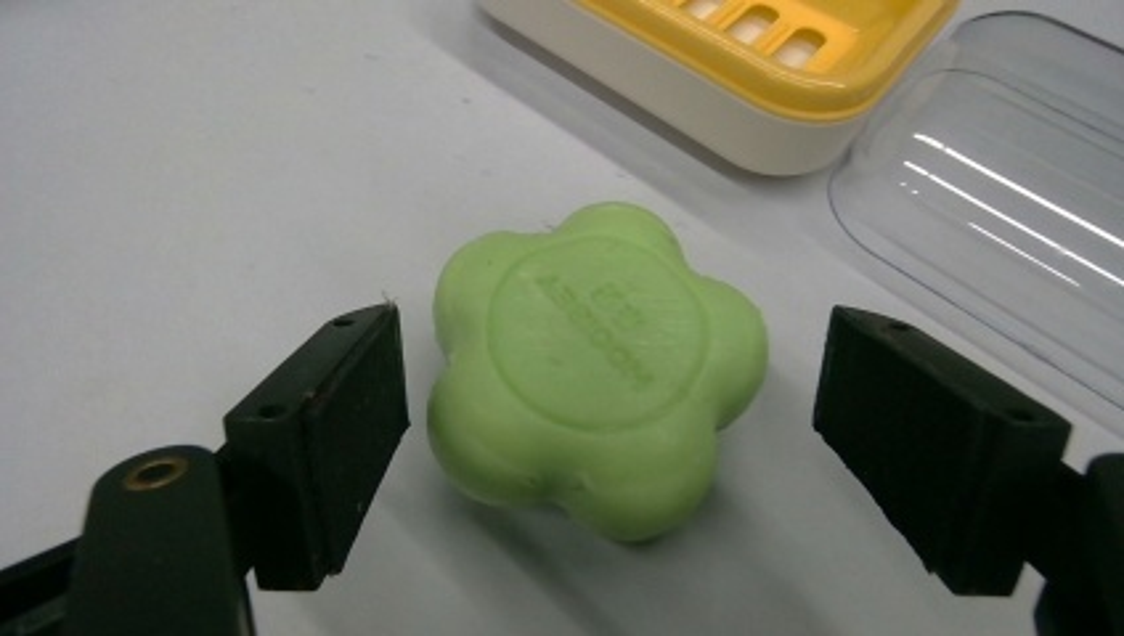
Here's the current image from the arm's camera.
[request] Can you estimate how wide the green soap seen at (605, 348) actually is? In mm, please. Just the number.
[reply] 58
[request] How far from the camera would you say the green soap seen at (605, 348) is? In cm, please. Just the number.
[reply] 9.8
